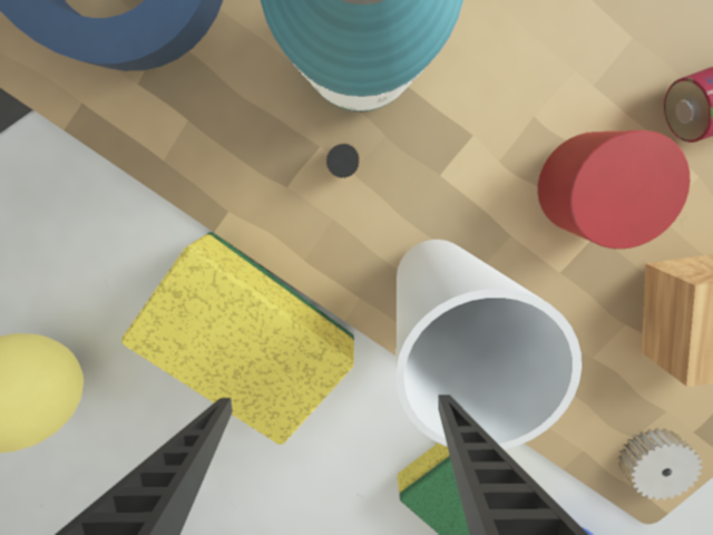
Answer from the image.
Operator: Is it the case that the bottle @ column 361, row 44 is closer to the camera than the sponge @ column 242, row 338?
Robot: Yes
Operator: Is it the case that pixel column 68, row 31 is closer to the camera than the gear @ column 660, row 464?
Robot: Yes
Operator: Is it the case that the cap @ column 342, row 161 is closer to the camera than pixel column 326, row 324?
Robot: Yes
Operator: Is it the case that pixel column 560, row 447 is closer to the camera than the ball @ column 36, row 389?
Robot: No
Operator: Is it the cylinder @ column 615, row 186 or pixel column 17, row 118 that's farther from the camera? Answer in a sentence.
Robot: For the cylinder @ column 615, row 186 versus pixel column 17, row 118, the deeper object is pixel column 17, row 118.
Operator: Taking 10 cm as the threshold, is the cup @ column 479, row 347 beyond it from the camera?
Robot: Yes
